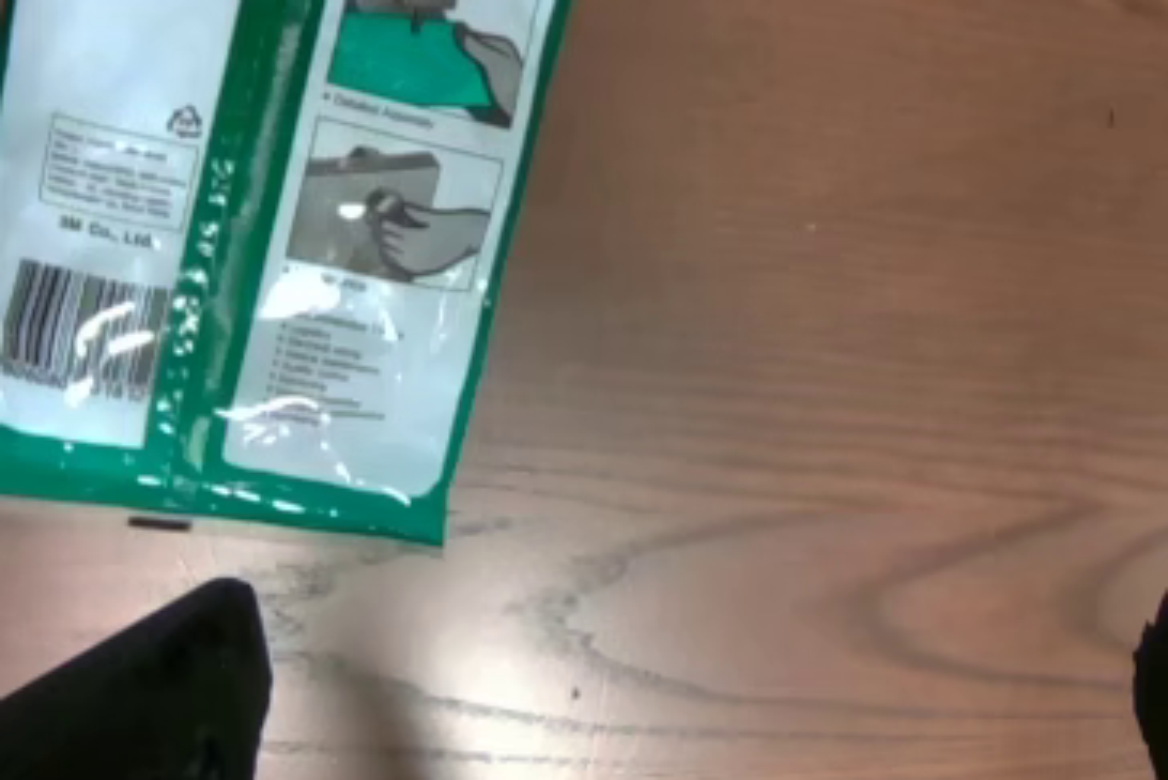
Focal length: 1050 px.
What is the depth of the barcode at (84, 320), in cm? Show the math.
Physical size ≈ 3.1 cm
Edge pixels: (70, 390), (93, 277)
Size in the image = √((93 - 70)² + (390 - 277)²) = 115 px
Depth = focal length × physical size / size in the image = 1050 × 3.1 / 115 = 28.3 cm
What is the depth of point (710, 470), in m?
0.346
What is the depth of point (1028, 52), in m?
0.349
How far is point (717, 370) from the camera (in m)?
0.339
